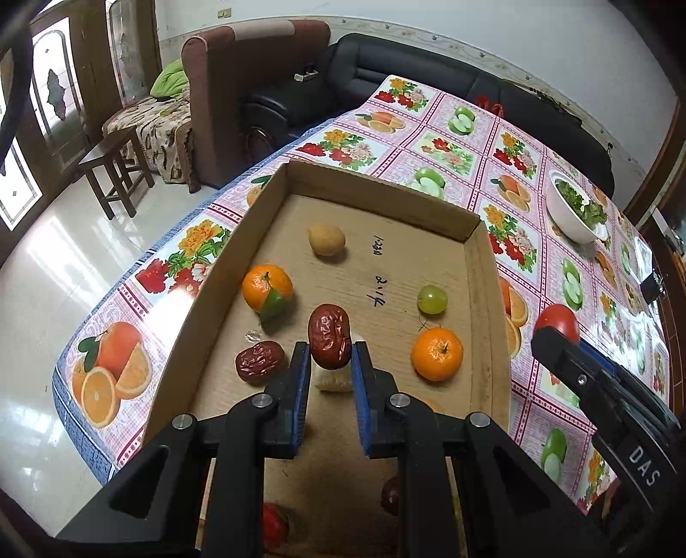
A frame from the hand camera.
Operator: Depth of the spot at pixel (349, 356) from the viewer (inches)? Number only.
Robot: 4.6
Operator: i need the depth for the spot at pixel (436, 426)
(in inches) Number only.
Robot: 2.6
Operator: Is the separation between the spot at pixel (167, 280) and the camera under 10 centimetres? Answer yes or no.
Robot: no
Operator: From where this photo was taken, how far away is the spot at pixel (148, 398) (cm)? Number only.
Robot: 14.1
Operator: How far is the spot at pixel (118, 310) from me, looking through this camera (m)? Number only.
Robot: 0.170
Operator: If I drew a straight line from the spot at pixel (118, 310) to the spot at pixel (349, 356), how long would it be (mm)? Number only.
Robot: 195
